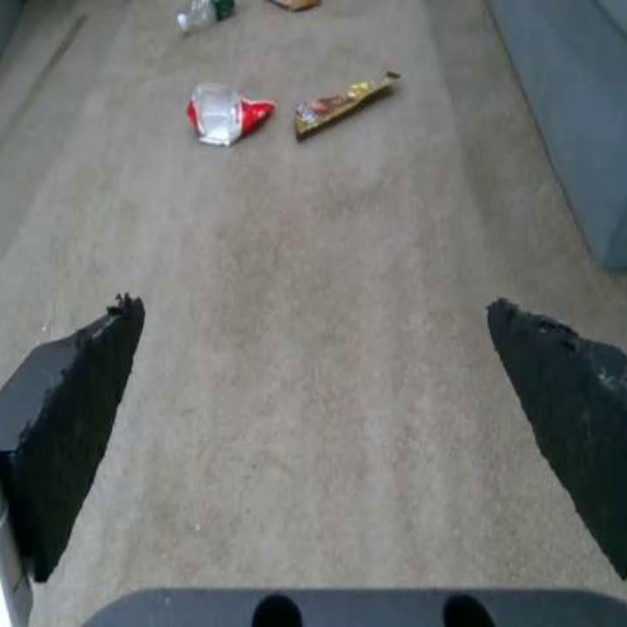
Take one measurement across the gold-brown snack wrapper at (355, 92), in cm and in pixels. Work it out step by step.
Physical size ≈ 19.6 cm
Edges: (294, 125), (393, 72)
Apparent size = √((393 − 294)² + (125 − 72)²) = 112 px
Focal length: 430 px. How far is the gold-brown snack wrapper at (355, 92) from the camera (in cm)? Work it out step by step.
Distance from the camera = focal length × physical size / apparent size = 430 × 19.6 / 112 = 75.2 cm
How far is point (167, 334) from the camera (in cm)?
57.1
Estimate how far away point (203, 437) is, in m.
0.482
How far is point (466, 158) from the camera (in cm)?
63.5
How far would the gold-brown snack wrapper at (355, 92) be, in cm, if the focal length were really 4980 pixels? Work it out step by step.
Distance from the camera = focal length × physical size / apparent size = 4980 × 19.6 / 112 = 871.5 cm
